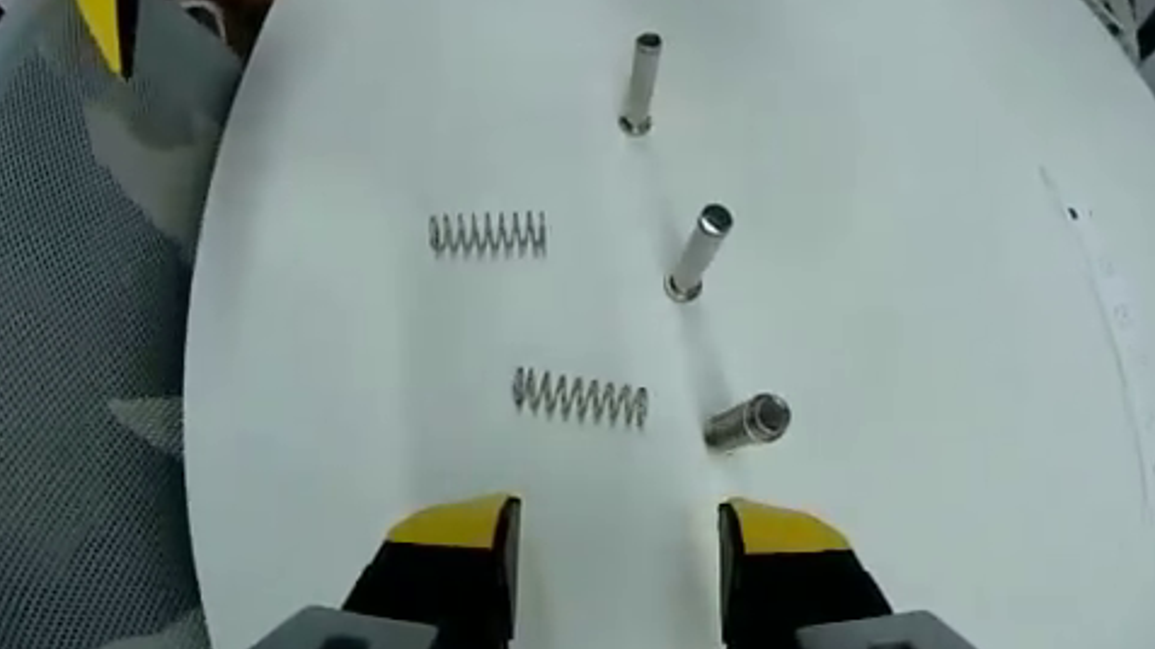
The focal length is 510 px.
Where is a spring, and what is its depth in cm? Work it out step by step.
Pixel: (565, 393)
Endpoints: (515, 388), (646, 408)
Span in the image = √((646 − 515)² + (408 − 388)²) = 133 px
Actual span ≈ 5.3 cm
Distance = focal length × actual span / span in the image = 510 × 5.3 / 133 = 20.3 cm
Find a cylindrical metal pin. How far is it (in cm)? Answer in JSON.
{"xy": [681, 284], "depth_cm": 21.4}
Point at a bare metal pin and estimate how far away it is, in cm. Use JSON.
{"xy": [645, 64], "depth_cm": 21.2}
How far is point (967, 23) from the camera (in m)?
0.362
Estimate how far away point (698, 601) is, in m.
0.170
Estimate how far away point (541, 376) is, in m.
0.203
